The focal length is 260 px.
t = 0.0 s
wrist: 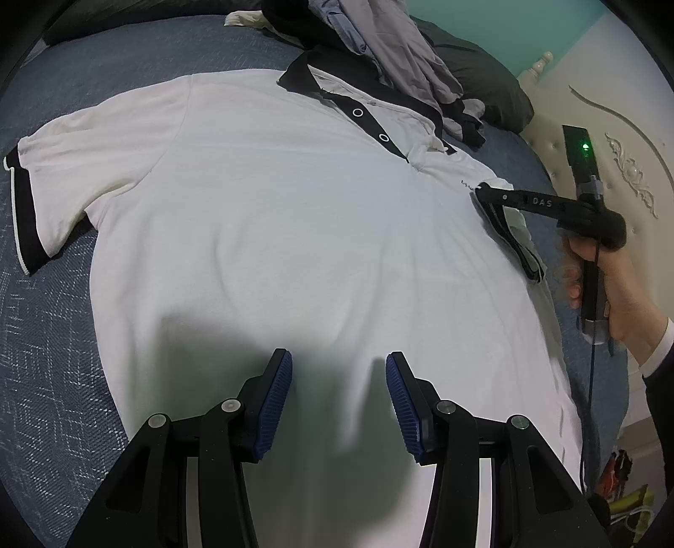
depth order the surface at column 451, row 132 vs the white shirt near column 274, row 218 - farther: the surface at column 451, row 132
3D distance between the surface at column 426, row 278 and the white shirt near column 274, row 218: 11 cm
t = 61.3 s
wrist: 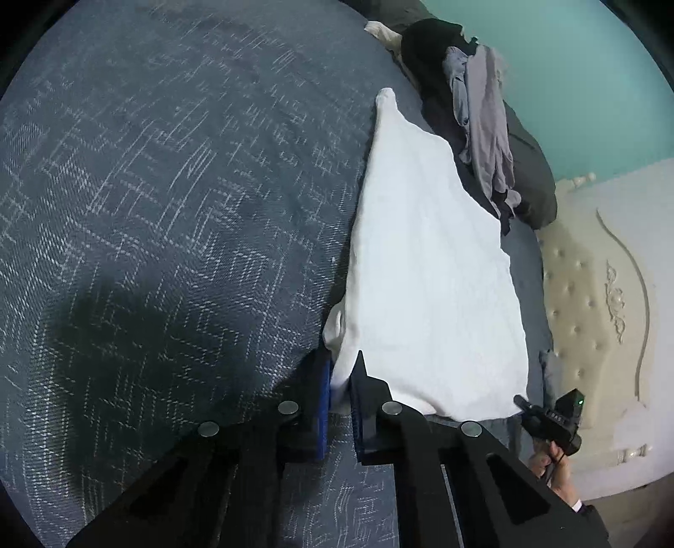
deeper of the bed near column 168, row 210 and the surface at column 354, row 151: the surface at column 354, row 151
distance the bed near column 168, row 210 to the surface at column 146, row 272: 3 cm
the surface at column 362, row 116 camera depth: 22 cm
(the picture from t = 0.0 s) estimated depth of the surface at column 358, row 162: 20 cm
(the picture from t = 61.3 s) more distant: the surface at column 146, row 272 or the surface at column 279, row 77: the surface at column 279, row 77
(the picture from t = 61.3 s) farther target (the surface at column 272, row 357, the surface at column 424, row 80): the surface at column 424, row 80
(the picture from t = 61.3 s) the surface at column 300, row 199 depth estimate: 14 cm
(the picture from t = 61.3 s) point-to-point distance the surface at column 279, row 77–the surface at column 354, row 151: 9 cm
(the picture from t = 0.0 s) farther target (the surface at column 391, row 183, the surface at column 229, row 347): the surface at column 391, row 183
